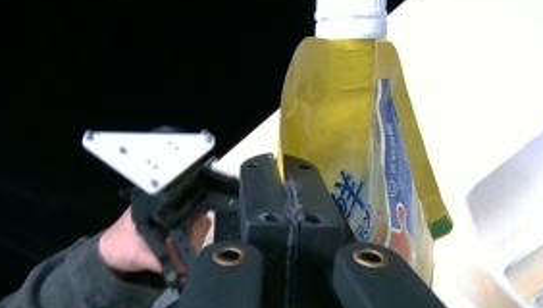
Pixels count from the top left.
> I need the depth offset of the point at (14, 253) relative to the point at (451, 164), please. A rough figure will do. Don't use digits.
Eight hundred twenty-four millimetres.
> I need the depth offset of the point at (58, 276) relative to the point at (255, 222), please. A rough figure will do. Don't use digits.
Three hundred forty-four millimetres.
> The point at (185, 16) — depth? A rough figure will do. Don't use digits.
Nine hundred ninety-six millimetres.
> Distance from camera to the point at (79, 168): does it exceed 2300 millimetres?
No.
